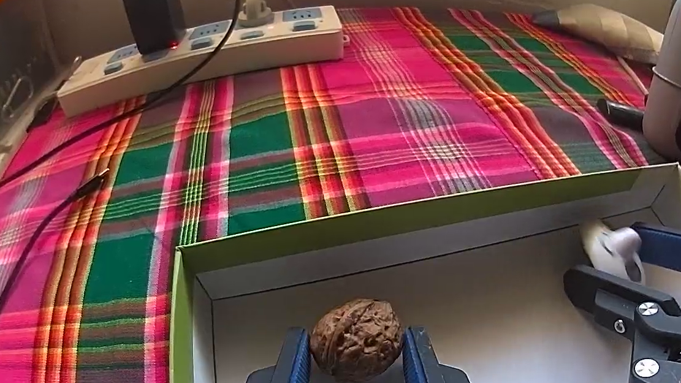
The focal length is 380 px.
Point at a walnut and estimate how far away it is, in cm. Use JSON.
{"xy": [357, 347], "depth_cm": 10.7}
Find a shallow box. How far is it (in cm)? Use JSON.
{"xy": [386, 223], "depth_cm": 13.1}
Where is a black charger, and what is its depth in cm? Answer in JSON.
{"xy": [153, 9], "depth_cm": 22.5}
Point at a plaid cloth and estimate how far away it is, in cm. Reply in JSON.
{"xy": [355, 119], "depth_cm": 21.6}
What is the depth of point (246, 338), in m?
0.13
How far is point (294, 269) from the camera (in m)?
0.14
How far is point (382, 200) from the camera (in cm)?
17.5
